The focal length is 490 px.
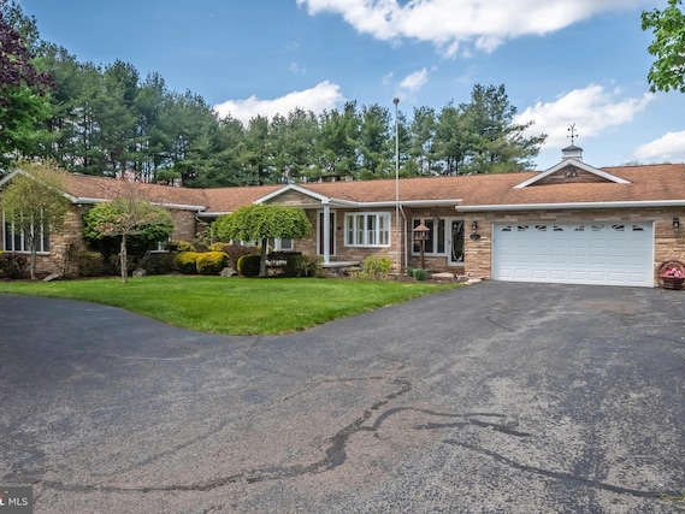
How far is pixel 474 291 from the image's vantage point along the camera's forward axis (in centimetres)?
1395

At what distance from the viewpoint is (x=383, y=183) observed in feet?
75.3

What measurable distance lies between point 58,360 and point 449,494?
5.61 m

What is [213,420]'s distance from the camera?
14.4 feet

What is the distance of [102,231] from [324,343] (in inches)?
517

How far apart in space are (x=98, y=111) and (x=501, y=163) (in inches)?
1096

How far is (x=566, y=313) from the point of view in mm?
10234

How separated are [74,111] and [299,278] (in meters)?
24.0

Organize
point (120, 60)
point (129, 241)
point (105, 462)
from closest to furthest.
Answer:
point (105, 462)
point (129, 241)
point (120, 60)

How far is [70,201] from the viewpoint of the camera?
58.2 feet

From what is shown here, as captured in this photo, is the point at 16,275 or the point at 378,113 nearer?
the point at 16,275

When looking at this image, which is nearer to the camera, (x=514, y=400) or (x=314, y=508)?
(x=314, y=508)

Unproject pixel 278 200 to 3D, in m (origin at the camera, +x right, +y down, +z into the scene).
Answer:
(-2.67, -2.37, 20.33)

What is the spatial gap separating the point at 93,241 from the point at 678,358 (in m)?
18.3

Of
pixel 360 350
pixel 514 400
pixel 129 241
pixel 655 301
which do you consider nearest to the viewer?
pixel 514 400

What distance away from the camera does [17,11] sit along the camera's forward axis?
2845cm

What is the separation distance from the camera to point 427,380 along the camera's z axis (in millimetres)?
5575

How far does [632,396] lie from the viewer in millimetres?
4998

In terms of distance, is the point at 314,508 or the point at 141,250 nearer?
the point at 314,508

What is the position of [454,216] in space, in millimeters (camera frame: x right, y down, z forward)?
(4432, -1625, 19403)

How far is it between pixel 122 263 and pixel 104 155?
19726mm

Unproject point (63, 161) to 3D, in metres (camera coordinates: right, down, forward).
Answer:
(-17.97, -6.12, 31.07)

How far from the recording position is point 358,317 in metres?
9.93
